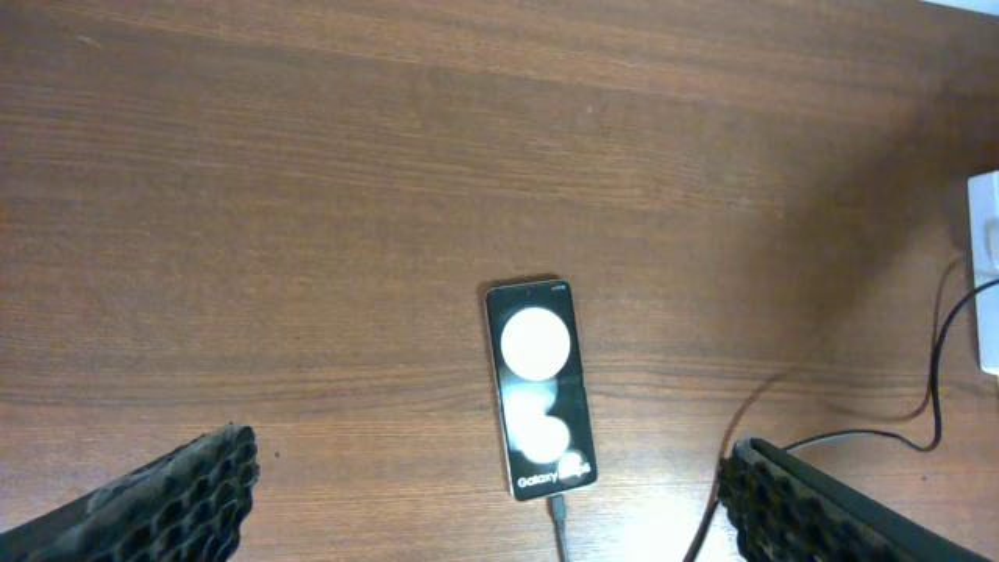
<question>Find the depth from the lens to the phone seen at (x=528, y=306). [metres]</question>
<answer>About 0.403 metres.</answer>
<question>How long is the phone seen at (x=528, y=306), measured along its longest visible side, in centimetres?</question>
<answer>Roughly 16.6 centimetres at its longest.</answer>
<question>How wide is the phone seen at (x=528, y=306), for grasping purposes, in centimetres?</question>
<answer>About 7.0 centimetres.</answer>
